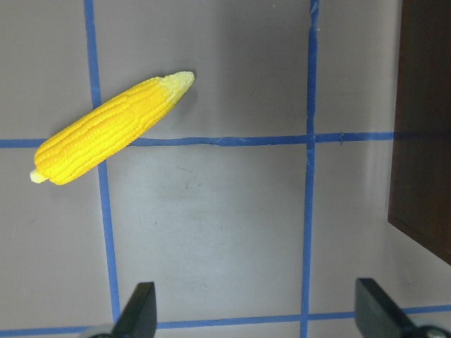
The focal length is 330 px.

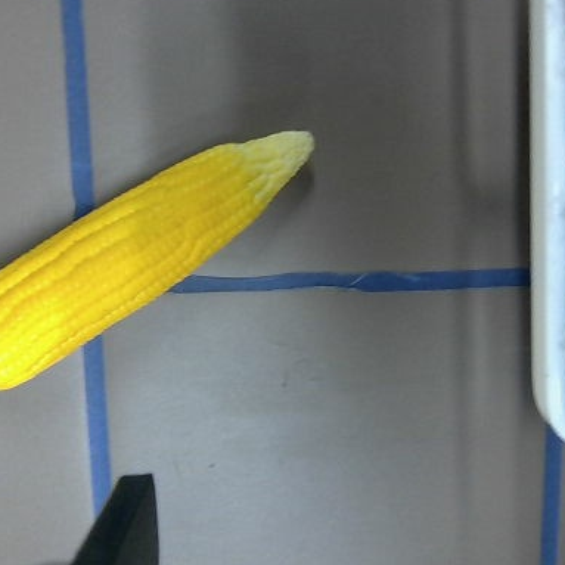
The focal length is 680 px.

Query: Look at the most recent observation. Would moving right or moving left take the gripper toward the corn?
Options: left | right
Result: left
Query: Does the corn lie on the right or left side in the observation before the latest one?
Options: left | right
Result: left
